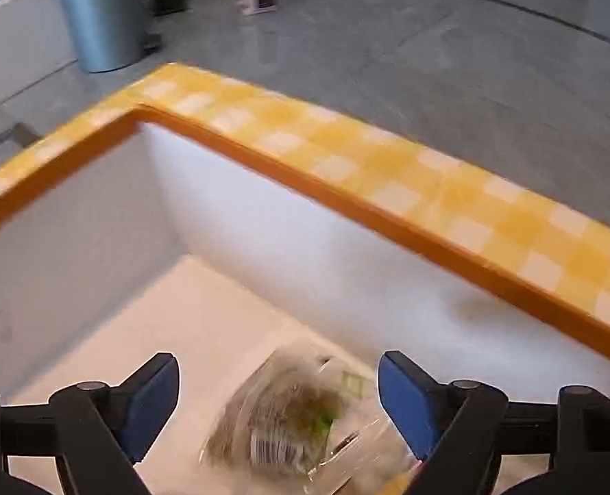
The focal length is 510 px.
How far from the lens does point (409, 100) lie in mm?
1197

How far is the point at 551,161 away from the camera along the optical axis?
102.8 cm

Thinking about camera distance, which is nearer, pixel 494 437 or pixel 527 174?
pixel 494 437

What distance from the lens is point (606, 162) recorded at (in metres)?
1.031

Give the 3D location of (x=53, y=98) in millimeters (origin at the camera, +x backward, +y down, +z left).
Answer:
(-1323, -436, 732)

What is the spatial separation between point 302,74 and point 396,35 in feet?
1.288

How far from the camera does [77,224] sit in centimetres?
24.8

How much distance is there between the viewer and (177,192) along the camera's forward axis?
277 mm

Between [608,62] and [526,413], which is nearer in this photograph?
[526,413]

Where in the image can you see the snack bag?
(284,428)

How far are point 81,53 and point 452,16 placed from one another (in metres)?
1.230

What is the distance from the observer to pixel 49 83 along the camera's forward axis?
138.9 centimetres

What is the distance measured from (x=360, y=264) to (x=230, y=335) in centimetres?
9.3

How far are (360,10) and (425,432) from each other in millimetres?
1756

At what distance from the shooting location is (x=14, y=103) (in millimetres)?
1332

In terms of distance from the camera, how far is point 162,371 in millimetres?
122

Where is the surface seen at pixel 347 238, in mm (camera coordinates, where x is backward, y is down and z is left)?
(-211, -4, -17)

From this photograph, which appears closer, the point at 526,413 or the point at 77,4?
the point at 526,413

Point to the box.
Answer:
[318, 193]
